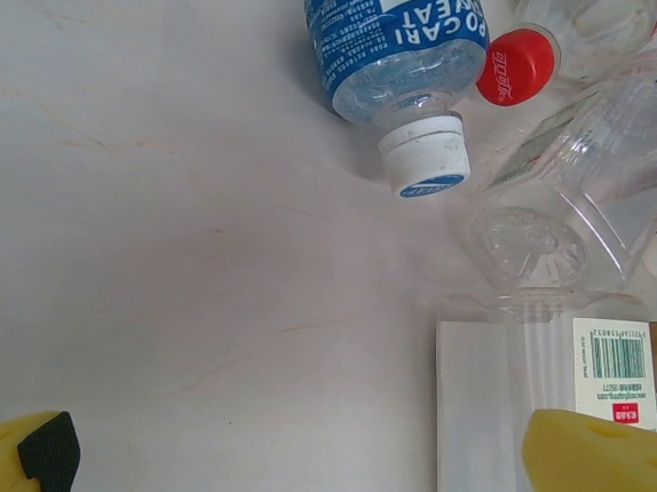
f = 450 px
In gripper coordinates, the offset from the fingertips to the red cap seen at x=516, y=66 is 9 cm to the right, 7 cm up and 14 cm forward.
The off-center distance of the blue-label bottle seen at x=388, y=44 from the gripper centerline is 3 cm to the right.
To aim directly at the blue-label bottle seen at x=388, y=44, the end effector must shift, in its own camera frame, up.
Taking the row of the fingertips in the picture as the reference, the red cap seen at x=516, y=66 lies above it.
